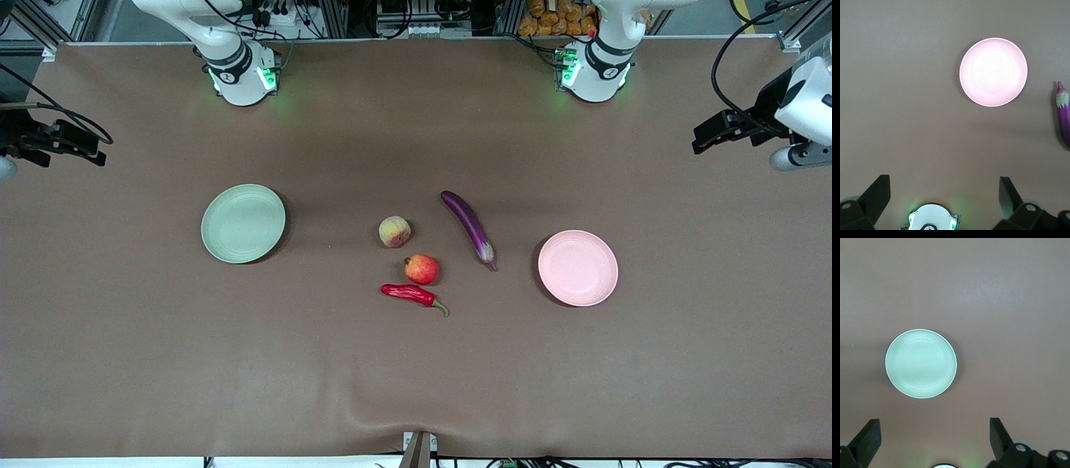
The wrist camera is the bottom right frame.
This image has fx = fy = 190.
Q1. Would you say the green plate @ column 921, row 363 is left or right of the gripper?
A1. left

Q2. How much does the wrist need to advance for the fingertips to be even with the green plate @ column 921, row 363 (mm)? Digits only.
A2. 439

